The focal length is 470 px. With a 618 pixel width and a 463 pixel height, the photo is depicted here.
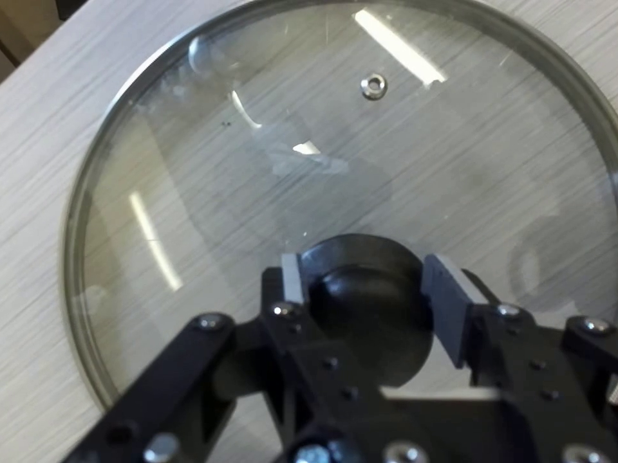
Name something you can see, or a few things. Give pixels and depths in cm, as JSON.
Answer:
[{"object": "knob", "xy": [370, 321], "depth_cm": 16.3}]

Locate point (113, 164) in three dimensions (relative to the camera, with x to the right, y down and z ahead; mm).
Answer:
(-87, -30, 205)

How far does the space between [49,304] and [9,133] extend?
81 millimetres

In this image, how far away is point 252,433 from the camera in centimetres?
23.3

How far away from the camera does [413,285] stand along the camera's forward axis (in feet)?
0.552

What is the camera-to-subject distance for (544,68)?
19.8cm

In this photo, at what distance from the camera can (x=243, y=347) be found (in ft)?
0.380

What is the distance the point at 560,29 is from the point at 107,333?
238mm

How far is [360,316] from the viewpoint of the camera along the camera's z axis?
16.3 centimetres

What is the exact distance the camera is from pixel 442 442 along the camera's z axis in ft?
0.284

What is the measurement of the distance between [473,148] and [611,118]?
52mm

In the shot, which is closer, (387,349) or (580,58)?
(387,349)

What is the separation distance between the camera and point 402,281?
167 millimetres

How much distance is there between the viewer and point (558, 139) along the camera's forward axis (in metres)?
0.207

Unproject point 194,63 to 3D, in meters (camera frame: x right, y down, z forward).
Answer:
(-0.048, -0.071, 0.197)

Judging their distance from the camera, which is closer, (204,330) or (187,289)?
(204,330)

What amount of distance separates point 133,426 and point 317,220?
5.47 inches

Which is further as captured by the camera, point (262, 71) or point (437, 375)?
point (437, 375)
